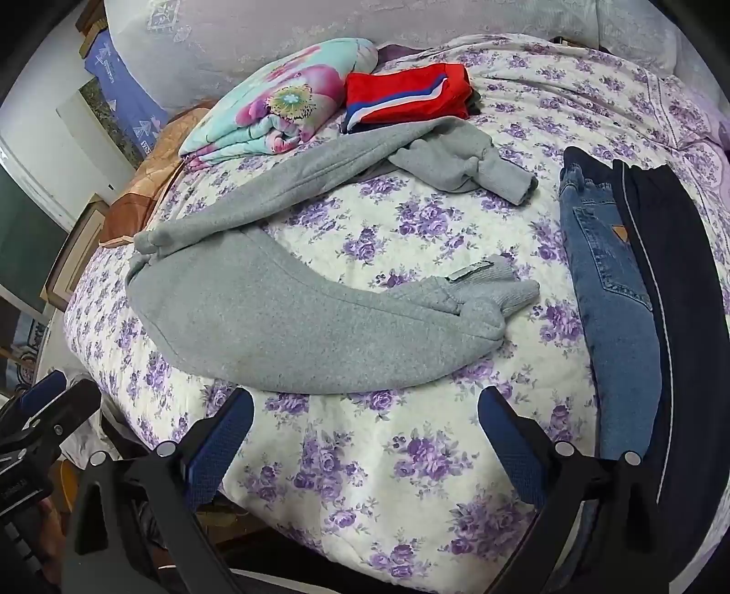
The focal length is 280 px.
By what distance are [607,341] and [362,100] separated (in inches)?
20.40

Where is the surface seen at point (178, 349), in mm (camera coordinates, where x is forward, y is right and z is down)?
(285, -231, 49)

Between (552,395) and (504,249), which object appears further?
(504,249)

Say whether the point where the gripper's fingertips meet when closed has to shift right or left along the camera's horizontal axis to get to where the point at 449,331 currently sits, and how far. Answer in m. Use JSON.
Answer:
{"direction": "right", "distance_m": 0.057}

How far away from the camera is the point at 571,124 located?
315 mm

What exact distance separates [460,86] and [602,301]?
0.40 metres

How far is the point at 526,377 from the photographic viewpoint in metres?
0.20

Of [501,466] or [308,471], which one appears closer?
[501,466]

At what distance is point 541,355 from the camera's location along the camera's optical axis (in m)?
0.21

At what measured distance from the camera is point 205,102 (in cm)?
65.8

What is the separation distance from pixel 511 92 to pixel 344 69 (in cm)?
35.3

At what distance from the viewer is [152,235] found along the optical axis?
0.32m

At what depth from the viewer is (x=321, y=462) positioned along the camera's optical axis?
0.22 meters

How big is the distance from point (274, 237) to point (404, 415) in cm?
27.5

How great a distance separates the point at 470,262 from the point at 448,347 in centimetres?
11.4

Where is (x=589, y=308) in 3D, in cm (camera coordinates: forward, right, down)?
(19.1, 19.5, -0.2)

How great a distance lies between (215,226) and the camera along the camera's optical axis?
0.34 m

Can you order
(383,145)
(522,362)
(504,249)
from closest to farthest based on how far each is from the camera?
(522,362) → (504,249) → (383,145)

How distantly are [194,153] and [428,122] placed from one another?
583 mm

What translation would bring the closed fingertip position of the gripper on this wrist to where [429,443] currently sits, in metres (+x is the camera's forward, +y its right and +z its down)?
(0.071, 0.048, 0.069)

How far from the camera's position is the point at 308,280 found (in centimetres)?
30.2

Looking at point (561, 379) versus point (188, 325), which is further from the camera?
point (188, 325)

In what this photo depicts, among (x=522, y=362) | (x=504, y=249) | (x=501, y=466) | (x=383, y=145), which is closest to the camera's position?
(x=501, y=466)

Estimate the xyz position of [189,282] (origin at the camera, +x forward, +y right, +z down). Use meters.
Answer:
(0.332, -0.247, -0.038)

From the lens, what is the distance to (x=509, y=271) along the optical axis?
0.742ft

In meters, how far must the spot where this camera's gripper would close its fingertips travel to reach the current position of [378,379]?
0.09

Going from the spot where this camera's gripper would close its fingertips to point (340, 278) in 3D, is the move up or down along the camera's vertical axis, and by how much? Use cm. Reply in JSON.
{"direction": "up", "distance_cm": 7.1}
